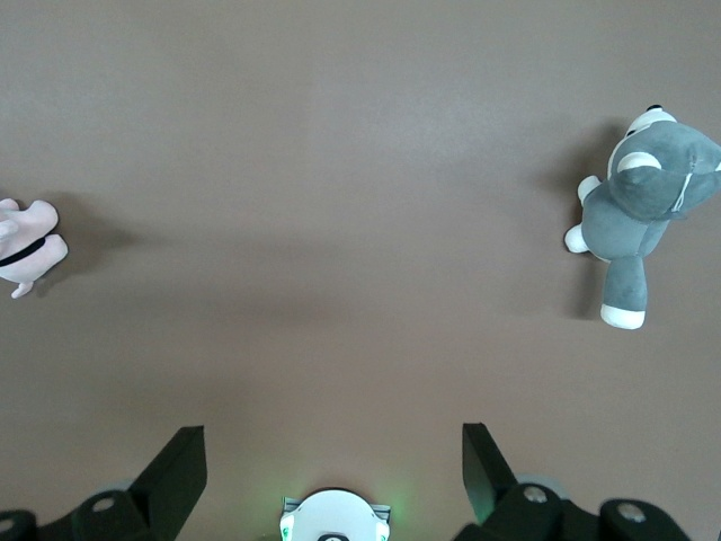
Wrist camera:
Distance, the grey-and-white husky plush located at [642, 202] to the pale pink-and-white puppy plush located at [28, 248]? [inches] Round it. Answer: ~31 in.
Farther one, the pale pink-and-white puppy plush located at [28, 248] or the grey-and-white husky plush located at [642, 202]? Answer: The pale pink-and-white puppy plush.
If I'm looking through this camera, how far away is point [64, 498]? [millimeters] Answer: ~752 mm.
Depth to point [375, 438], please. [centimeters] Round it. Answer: ~72 cm.
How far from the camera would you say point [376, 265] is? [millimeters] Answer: ~657 mm.
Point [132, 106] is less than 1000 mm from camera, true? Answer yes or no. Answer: Yes.
